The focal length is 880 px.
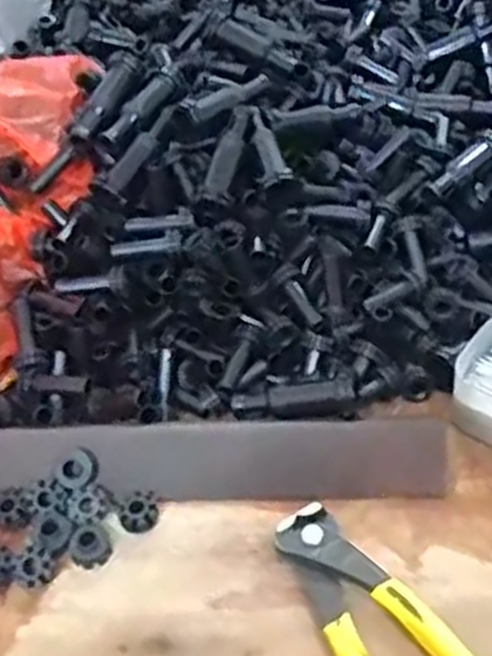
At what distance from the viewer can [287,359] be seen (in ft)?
1.551

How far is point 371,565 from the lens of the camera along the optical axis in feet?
1.285

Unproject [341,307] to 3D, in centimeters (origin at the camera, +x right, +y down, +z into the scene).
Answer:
(5.2, -1.1, 47.3)

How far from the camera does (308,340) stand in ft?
1.552

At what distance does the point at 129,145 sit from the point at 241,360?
0.138 meters

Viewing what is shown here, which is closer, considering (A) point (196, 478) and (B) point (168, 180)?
(A) point (196, 478)

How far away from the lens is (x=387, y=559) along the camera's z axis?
406mm

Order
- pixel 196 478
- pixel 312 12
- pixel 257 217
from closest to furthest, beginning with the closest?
pixel 196 478 < pixel 257 217 < pixel 312 12

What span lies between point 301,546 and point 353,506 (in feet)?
0.126

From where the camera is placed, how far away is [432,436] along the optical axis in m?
0.429

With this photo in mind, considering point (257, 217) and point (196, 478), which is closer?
point (196, 478)

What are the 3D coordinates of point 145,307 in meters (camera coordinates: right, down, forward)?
(-0.054, -0.011, 0.480)

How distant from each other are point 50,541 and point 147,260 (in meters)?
0.157

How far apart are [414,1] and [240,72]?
20.9 cm

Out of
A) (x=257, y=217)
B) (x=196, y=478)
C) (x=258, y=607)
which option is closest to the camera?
(x=258, y=607)

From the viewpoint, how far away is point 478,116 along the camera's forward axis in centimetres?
57.9

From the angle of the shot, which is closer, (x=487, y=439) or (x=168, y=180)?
(x=487, y=439)

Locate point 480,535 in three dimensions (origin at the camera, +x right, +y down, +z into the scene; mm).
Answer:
(110, 97, 409)

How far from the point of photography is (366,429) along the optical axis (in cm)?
43.4

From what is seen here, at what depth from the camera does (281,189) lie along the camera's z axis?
481 millimetres

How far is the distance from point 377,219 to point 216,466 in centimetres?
16.8

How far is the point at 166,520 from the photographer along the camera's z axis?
1.414ft

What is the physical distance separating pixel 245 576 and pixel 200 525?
3.7cm
